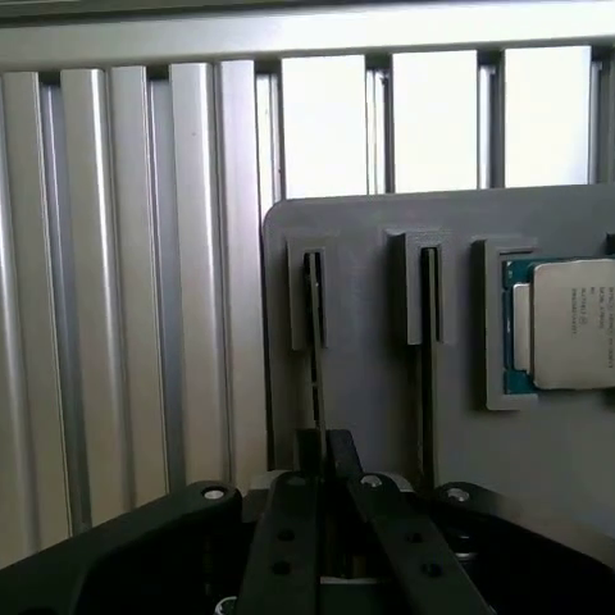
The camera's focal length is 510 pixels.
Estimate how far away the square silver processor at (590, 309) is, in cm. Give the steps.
Real size ≈ 4.2 cm
Endpoints: (589, 260), (592, 388)
Size in pixels = √((592 − 589)² + (388 − 260)²) = 128 px
Distance = focal length × real size / size in pixels = 510 × 4.2 / 128 = 16.7 cm
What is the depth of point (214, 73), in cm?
18.4
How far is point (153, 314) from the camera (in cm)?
19.0
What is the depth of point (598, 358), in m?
0.164
